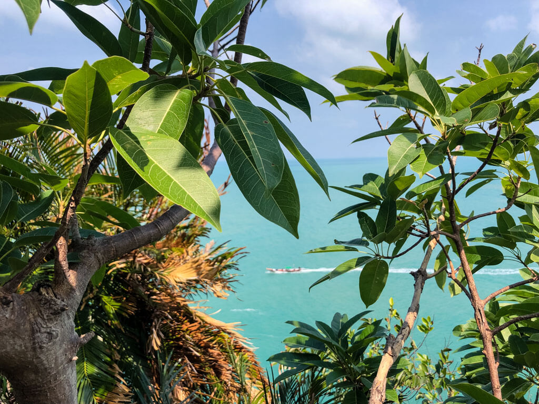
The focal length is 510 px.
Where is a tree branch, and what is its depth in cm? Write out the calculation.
Position in the image: (483, 162)
Edge pixels: (453, 197), (501, 126)
Span in pixels = √((501 − 453)² + (197 − 126)²) = 86 px
Real span ≈ 22.0 cm
Distance from the camera = focal length × real span / span in pixels = 510 × 22.0 / 86 = 130.5 cm
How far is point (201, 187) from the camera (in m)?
1.147
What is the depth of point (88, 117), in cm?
114.7
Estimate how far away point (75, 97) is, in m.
1.137
